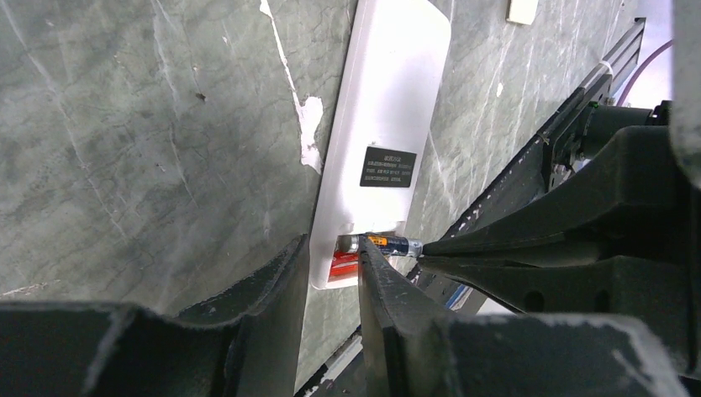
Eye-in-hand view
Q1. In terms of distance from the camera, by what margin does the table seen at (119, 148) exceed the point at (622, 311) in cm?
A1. My estimate is 2.6 centimeters.

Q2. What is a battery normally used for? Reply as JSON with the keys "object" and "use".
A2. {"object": "battery", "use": "supplying electrical power to a device"}

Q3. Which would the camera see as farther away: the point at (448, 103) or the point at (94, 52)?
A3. The point at (448, 103) is the more distant one.

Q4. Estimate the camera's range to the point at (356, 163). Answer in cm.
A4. I'd estimate 14.8 centimeters.

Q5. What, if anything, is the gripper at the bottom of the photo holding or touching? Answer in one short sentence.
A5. It appears to be gripping the end of a small dark cylindrical battery.

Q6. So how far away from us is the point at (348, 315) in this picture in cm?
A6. It's roughly 20.3 centimeters from the lens.

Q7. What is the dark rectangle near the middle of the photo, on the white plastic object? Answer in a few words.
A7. A black label with pale printing

